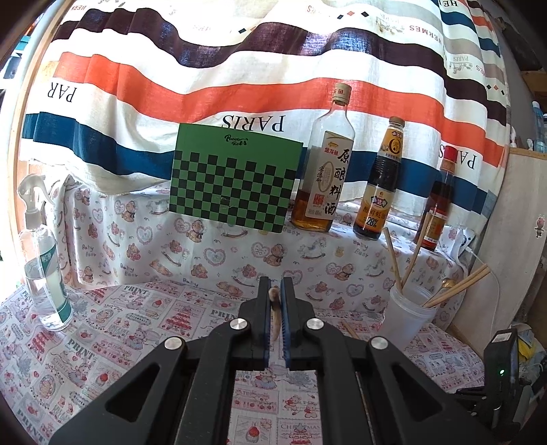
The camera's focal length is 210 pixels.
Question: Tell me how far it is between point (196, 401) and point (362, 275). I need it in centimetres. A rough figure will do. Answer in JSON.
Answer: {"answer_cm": 37}

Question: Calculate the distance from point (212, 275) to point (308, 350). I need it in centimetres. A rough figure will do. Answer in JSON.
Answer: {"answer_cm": 30}

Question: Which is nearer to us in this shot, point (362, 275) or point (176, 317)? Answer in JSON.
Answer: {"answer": "point (176, 317)"}

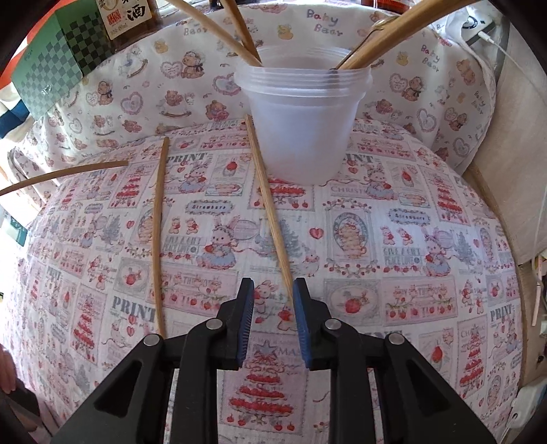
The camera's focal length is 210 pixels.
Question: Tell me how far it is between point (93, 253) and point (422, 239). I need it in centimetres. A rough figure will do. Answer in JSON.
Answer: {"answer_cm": 32}

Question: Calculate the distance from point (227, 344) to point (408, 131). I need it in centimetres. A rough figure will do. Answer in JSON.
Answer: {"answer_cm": 31}

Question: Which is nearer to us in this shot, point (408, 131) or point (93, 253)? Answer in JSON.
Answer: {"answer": "point (93, 253)"}

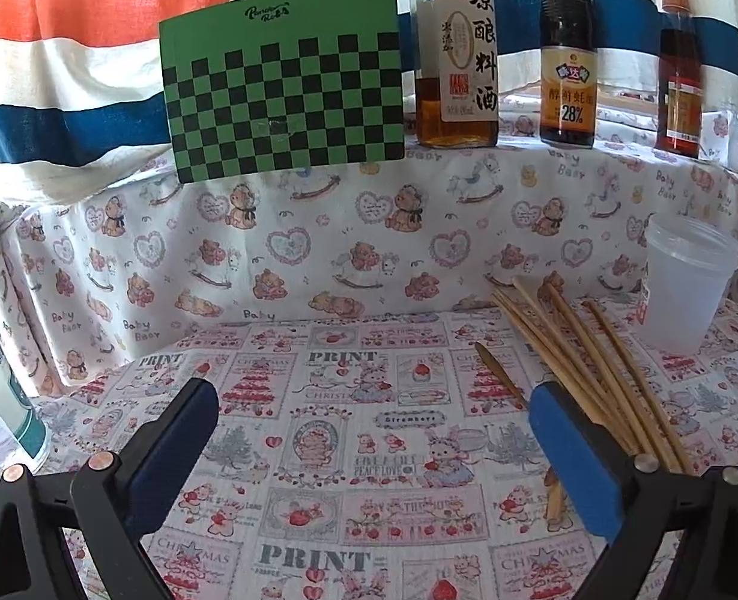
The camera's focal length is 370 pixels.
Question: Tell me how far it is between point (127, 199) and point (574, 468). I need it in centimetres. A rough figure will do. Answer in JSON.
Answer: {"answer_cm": 36}

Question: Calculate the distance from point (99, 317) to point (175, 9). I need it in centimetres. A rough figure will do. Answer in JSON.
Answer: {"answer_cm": 33}

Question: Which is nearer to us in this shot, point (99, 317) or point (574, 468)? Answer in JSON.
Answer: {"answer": "point (574, 468)"}

